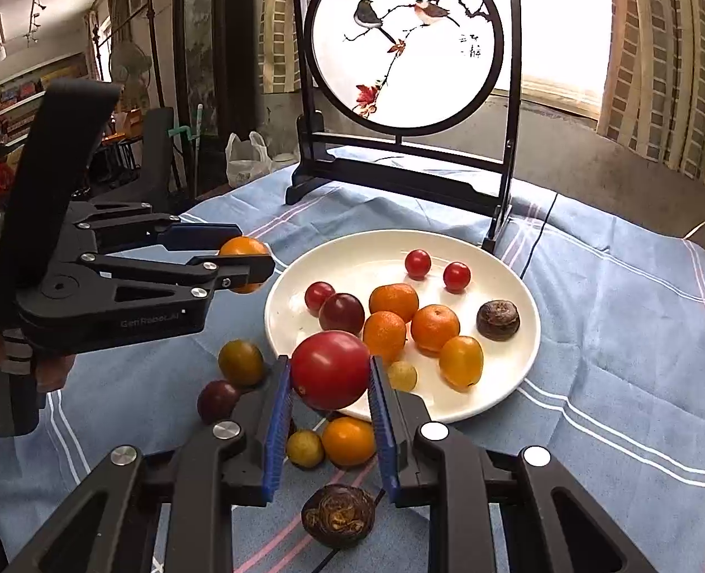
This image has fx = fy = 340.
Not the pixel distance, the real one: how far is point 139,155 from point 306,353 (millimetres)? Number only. 3530
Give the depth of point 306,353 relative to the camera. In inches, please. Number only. 4.5
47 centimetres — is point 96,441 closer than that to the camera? yes
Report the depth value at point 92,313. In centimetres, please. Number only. 9.8
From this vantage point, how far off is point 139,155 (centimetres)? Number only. 269.4
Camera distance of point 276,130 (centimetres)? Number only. 151.3
